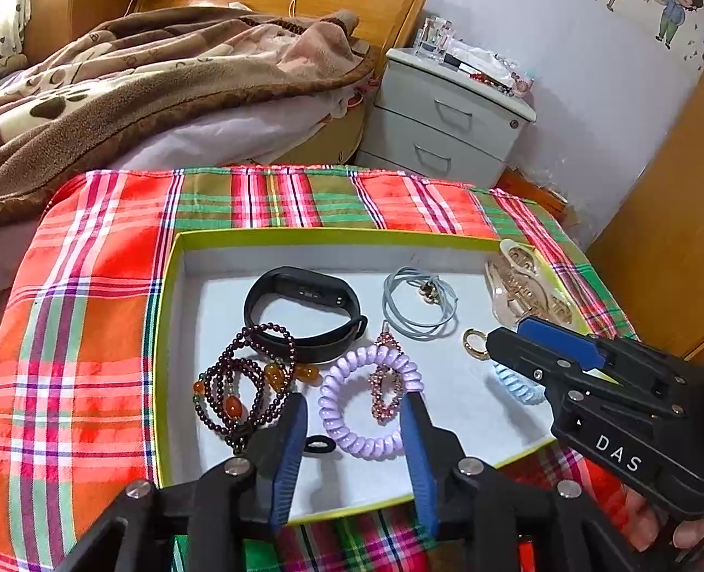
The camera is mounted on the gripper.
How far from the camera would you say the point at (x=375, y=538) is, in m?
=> 0.121 m
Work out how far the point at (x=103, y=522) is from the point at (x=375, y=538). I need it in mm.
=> 119 mm
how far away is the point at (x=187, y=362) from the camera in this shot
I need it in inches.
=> 6.0 in
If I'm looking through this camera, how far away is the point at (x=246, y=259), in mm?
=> 196 mm
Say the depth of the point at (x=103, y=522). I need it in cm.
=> 4.6 cm
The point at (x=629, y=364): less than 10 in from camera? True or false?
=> true
